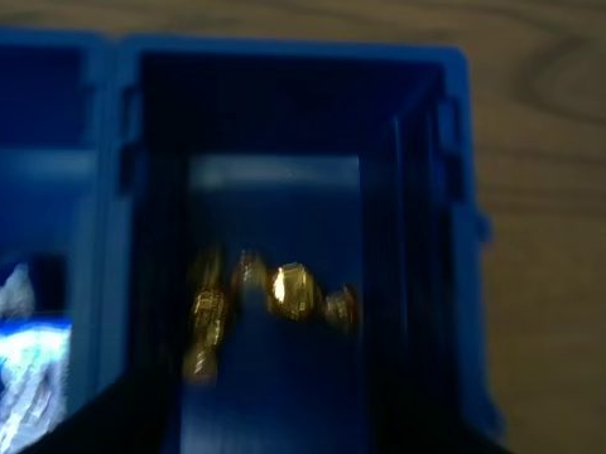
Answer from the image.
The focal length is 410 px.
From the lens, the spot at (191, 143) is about 171 millimeters away.
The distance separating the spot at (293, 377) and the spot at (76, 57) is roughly 143 millimeters.
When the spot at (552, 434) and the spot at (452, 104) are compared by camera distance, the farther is the spot at (552, 434).
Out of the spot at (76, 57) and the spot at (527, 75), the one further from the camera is the spot at (527, 75).
